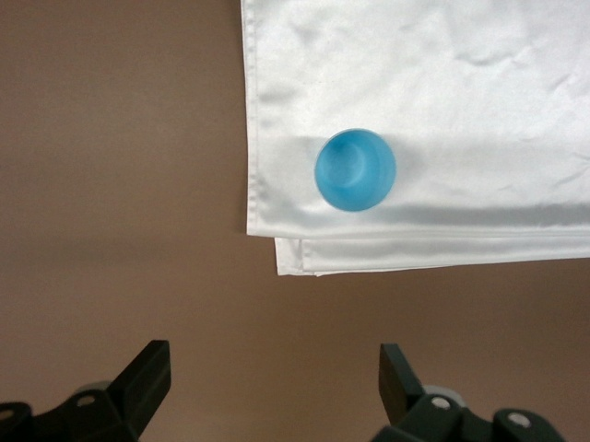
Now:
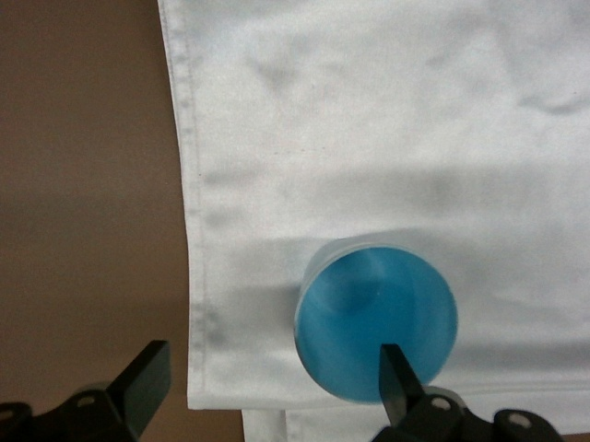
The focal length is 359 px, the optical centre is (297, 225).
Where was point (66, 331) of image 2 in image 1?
[174, 188]
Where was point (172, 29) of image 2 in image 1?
[247, 3]
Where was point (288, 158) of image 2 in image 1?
[311, 87]
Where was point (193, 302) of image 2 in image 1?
[250, 174]
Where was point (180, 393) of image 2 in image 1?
[240, 229]
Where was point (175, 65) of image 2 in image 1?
[247, 25]
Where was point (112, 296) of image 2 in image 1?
[202, 168]
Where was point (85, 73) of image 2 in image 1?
[189, 27]
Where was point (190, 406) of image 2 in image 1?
[248, 233]
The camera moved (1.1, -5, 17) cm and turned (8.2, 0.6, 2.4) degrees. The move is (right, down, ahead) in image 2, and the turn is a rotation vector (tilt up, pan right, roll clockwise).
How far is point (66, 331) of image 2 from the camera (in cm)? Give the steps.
Match in image 1: (174, 188)
Lens distortion: small
With the camera's turn undone = (174, 188) rotated by (-8.2, -0.6, -2.4) degrees = (170, 245)
Disparity in x = 170 - 66 = 104 px
Pixels from centre = 170 - 297 = -127 px
Depth = (focal length * move right - pixels from centre * move ahead) / disparity = (359 * 1.1 - (-127) * 17) / 104 = (394.9 - (-2159)) / 104 = 2553.9 / 104 = 24.6 cm
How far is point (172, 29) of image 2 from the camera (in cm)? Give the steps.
Match in image 1: (247, 3)
Lens distortion: small
With the camera's turn undone = (247, 3) rotated by (-8.2, -0.6, -2.4) degrees = (239, 71)
Disparity in x = 239 - 172 = 67 px
Pixels from centre = 239 - 297 = -58 px
Depth = (focal length * move right - pixels from centre * move ahead) / disparity = (359 * 1.1 - (-58) * 17) / 67 = (394.9 - (-986)) / 67 = 1380.9 / 67 = 20.6 cm
